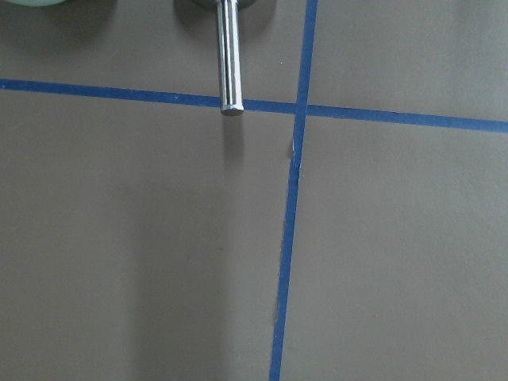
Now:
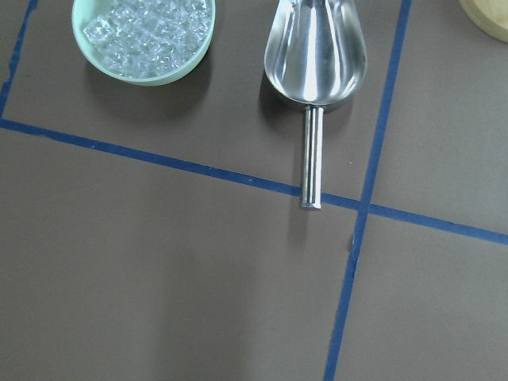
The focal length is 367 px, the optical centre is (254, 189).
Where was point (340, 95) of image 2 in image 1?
out of view
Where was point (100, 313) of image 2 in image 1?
[44, 258]
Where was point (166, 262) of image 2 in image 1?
[101, 197]
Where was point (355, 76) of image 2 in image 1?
out of view
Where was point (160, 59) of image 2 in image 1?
out of view
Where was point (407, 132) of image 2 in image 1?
[339, 20]
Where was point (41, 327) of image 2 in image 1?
out of view
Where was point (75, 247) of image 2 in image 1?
[5, 195]
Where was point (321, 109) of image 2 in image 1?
[233, 0]
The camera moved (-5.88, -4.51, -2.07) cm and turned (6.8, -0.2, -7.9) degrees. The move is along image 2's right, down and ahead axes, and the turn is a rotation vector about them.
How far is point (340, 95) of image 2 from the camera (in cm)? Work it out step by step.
In image 1: out of view, so can't triangulate
Depth by eye ≈ 34.4 cm
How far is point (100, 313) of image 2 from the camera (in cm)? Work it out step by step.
In image 1: (44, 258)
Lens distortion: small
With the camera's turn undone = (44, 258) rotated by (-6.8, 0.2, 7.9) degrees = (30, 273)
Disparity in x = 30 − 100 = -70 px
Pixels from centre = 30 − 254 = -224 px
Depth = (focal length × move right − pixels from centre × move ahead) / disparity = (367 × (-5.88) − (-224) × (-2.07)) / (-70) = (-2157.96 − 463.68) / (-70) = -2621.64 / (-70) = 37.5 cm
